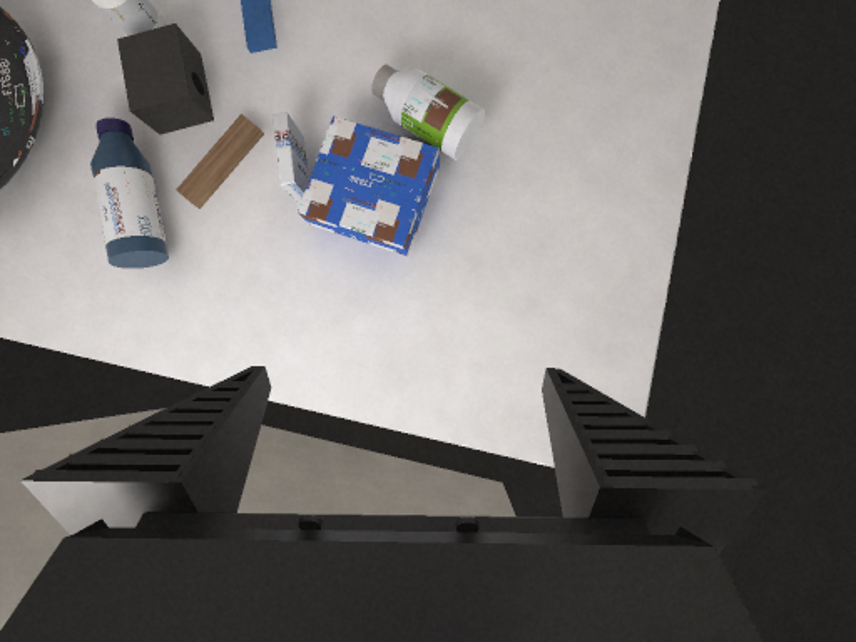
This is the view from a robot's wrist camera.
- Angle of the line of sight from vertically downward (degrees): 6°
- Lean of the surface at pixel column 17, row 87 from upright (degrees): 89°
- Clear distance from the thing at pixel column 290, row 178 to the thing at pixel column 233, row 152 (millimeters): 30 millimeters
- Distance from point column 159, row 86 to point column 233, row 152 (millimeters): 86 millimeters
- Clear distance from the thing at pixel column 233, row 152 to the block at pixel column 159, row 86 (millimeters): 27 millimeters
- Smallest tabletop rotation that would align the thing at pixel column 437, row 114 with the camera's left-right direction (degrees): 35°
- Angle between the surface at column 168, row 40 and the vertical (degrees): 90°
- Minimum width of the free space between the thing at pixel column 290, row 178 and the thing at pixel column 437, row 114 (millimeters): 82 millimeters
